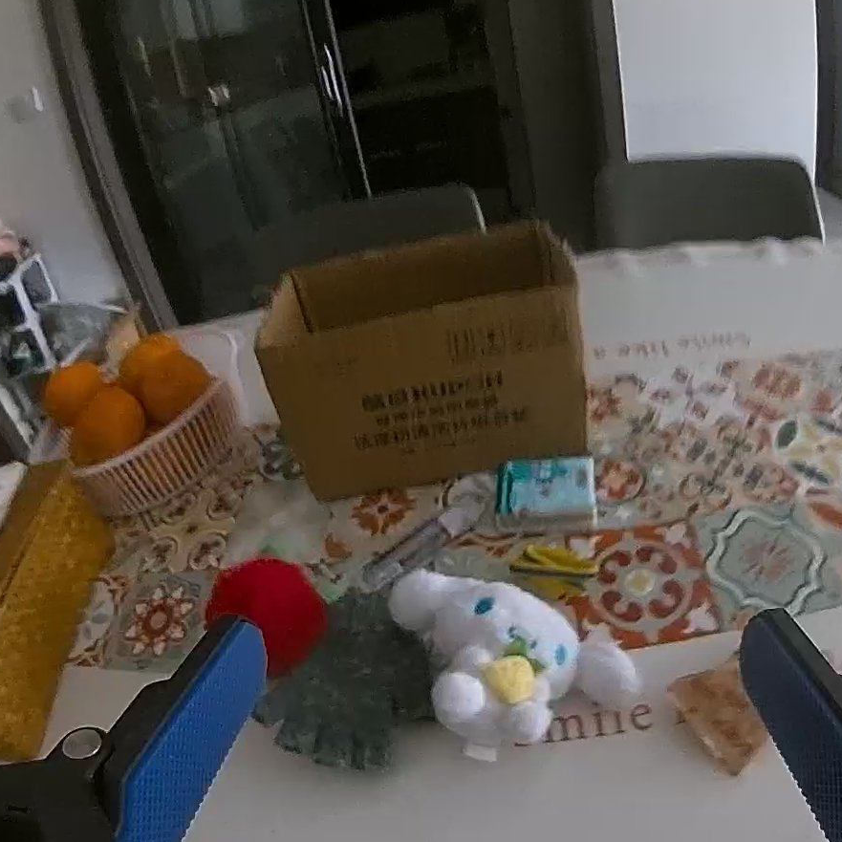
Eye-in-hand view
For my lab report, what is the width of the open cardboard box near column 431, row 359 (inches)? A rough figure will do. 9 in
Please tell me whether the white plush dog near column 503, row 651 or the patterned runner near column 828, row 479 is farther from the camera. The patterned runner
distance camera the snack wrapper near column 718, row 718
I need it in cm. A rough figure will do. 28 cm
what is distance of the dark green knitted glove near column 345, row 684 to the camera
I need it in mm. 312 mm
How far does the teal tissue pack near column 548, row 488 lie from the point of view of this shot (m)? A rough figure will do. 0.42 m
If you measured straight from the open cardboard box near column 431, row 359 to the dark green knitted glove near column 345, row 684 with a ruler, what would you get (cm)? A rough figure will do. 22 cm
